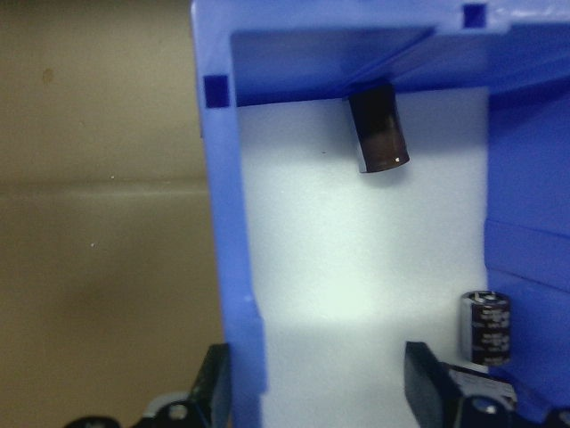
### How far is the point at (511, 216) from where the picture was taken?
About 10.0 in.

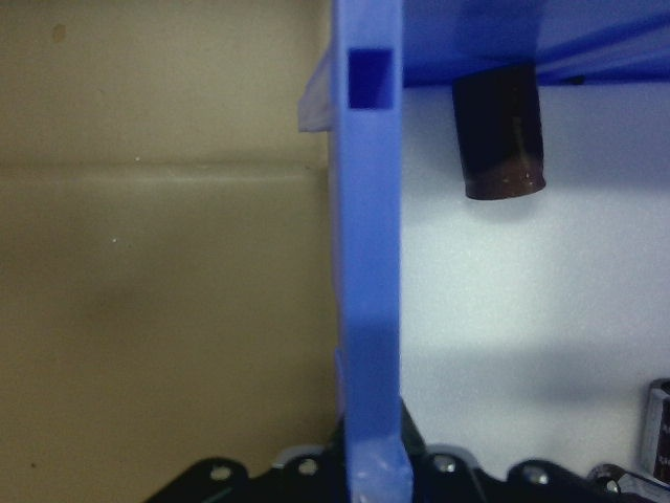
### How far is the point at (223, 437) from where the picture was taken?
About 11.6 in.

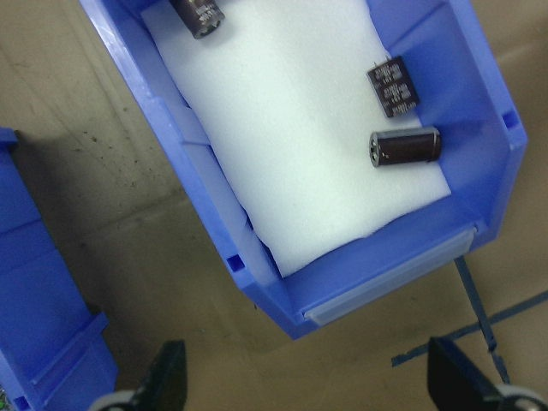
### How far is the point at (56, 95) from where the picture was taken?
About 13.8 in.

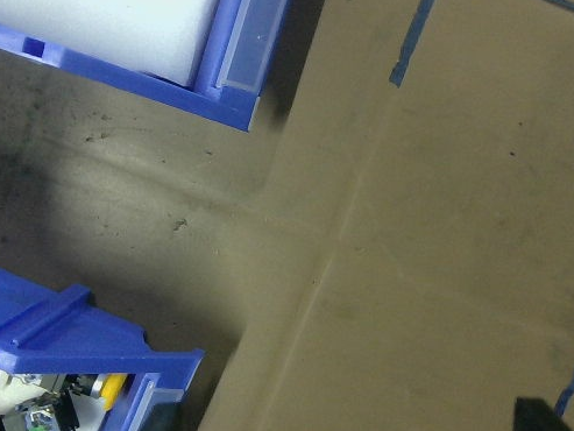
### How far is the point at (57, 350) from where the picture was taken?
About 12.9 in.

